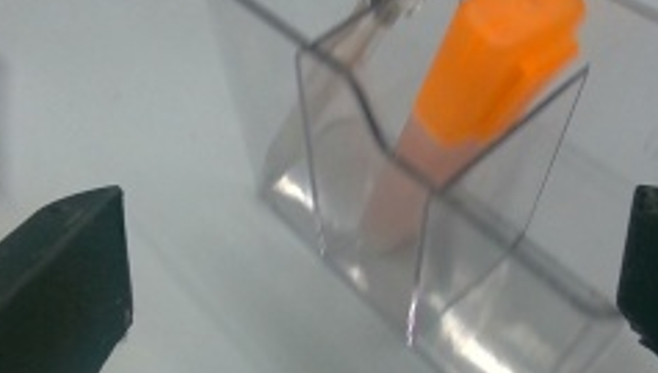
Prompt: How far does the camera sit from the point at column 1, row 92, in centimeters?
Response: It's 27 centimeters away.

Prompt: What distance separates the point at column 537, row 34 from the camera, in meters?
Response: Close to 0.11 meters.

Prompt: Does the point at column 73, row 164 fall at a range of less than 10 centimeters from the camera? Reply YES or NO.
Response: NO

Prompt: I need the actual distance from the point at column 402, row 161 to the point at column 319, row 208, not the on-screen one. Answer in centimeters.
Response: approx 7 centimeters

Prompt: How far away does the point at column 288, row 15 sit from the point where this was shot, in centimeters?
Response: 18 centimeters, roughly.

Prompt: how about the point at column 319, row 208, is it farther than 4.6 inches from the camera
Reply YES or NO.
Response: YES

